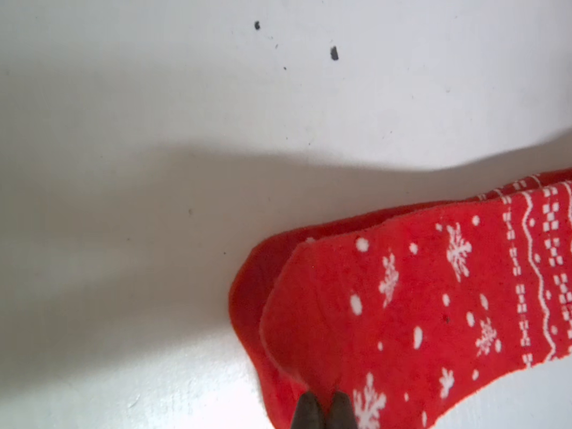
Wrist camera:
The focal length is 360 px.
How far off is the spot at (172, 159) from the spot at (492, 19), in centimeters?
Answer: ~18.2 centimeters
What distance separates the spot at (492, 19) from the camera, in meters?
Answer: ~0.186 meters
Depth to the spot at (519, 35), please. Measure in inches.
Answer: ~7.5 inches
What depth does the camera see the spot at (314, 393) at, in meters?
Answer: ~0.093 meters
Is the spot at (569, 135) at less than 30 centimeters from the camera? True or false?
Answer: true
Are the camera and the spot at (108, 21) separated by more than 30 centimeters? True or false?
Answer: false
